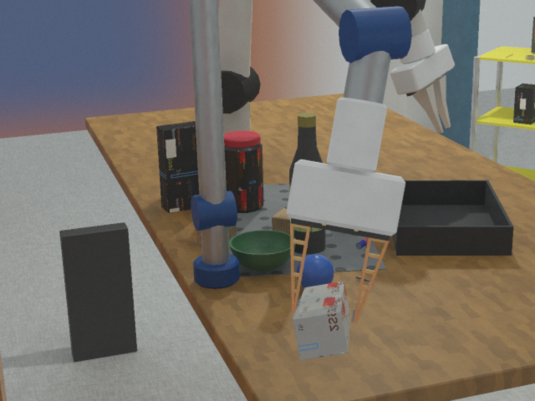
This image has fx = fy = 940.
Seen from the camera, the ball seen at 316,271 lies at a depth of 1.4 m.
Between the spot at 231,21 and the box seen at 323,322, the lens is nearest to the box seen at 323,322.
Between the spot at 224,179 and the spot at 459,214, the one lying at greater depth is the spot at 459,214.
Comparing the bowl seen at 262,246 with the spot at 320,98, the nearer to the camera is the bowl seen at 262,246.
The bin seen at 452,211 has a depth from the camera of 1.7 m.
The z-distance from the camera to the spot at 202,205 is 1.4 m.
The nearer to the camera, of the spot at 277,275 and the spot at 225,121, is the spot at 277,275.
